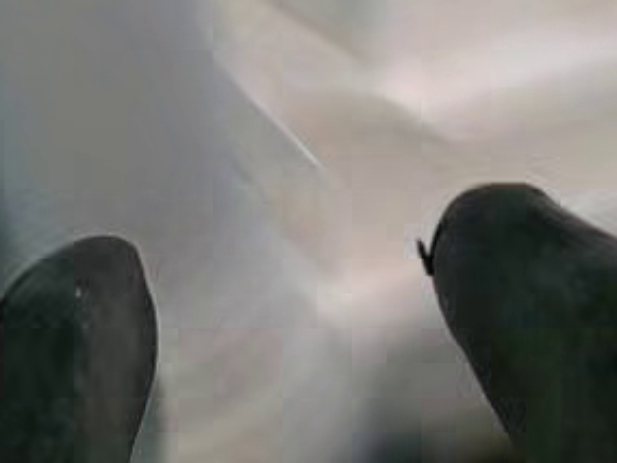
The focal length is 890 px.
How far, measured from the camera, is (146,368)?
0.09 meters

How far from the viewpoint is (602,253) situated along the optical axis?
0.08 metres

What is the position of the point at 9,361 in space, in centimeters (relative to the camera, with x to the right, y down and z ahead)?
(-2.4, 1.0, 6.9)

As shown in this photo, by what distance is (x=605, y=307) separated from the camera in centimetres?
7.4

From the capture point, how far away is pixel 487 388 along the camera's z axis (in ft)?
0.30

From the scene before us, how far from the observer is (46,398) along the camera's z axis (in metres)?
0.07

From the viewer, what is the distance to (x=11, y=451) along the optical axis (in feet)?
0.20

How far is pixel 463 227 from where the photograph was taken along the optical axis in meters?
0.10

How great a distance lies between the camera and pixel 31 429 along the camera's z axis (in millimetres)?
64

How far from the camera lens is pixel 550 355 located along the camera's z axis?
78 mm
